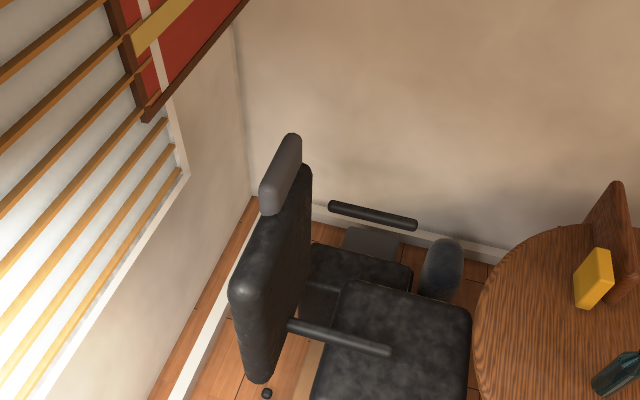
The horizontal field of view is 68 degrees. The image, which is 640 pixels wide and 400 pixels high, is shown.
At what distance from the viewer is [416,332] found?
1721 millimetres

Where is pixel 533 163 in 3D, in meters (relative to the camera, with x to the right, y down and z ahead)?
(0.993, -0.170, 2.211)

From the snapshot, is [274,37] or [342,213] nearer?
[342,213]

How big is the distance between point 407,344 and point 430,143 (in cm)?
101.6

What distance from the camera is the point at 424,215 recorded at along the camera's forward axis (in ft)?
8.778

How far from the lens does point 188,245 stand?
2.211 meters

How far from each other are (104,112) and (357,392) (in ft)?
3.765

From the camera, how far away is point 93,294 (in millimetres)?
1223

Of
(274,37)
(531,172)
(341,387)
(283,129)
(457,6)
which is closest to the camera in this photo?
(341,387)

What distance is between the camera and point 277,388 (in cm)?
220.4

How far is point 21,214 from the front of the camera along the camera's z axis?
3.111ft

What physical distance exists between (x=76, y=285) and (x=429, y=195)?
1.834 m

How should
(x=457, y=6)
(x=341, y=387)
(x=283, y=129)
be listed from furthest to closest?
(x=283, y=129) → (x=457, y=6) → (x=341, y=387)

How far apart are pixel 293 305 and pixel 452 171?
3.802ft

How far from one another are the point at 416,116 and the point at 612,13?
83.3cm

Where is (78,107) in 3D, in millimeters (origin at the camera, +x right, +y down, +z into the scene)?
(-526, -202, 1036)

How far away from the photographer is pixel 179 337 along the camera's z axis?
2353mm

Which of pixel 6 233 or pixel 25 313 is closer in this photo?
pixel 6 233

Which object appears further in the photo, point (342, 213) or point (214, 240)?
point (214, 240)

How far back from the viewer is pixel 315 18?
6.517 ft

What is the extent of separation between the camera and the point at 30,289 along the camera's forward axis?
3.277ft

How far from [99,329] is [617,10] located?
2.105 metres

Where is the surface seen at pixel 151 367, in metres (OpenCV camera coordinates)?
(-0.753, 0.749, 2.126)
